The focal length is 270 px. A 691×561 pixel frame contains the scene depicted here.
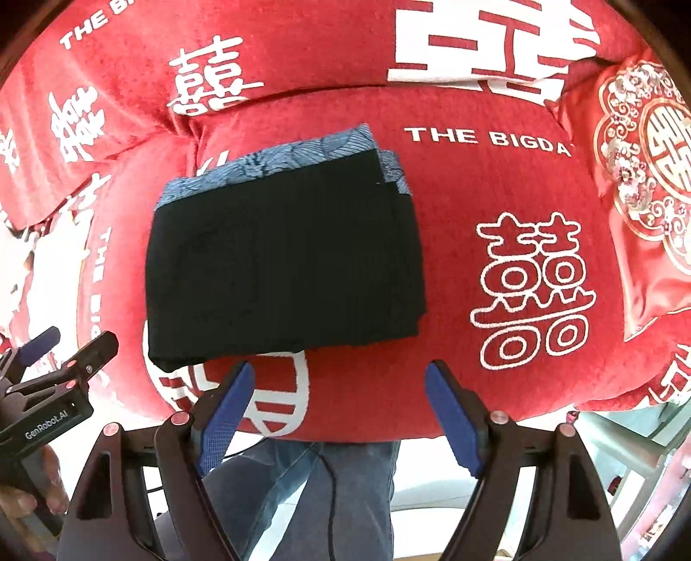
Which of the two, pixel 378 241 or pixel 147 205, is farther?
pixel 147 205

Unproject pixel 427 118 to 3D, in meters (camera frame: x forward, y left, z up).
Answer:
(0.294, -0.120, 0.242)

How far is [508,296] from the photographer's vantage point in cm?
24.9

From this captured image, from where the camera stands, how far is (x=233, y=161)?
9.38 inches

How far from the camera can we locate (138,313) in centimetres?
32.7

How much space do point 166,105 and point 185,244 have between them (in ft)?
1.070

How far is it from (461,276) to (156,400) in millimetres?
462

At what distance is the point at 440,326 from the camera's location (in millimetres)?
258

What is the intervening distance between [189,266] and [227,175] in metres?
0.100

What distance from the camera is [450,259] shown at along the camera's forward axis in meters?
0.262

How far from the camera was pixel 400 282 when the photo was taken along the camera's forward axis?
0.686ft

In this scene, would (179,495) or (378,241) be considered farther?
(378,241)

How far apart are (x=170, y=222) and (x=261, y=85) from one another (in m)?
0.246

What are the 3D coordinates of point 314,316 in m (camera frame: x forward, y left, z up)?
(0.216, 0.020, -0.017)

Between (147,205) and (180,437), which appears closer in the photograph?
(180,437)

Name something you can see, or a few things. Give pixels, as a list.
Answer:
- shinier satin-like red pillow (639, 173)

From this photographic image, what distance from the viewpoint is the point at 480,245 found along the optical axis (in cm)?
25.9

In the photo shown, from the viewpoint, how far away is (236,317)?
0.753 ft
